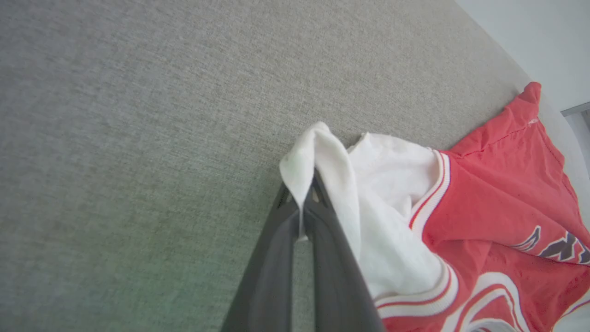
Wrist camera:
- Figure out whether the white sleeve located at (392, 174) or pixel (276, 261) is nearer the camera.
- Pixel (276, 261)
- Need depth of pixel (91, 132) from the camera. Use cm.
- 9.2cm
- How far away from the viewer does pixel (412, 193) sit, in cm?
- 14.5cm
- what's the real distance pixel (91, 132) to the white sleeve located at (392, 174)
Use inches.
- 6.0in
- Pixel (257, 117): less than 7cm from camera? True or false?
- False
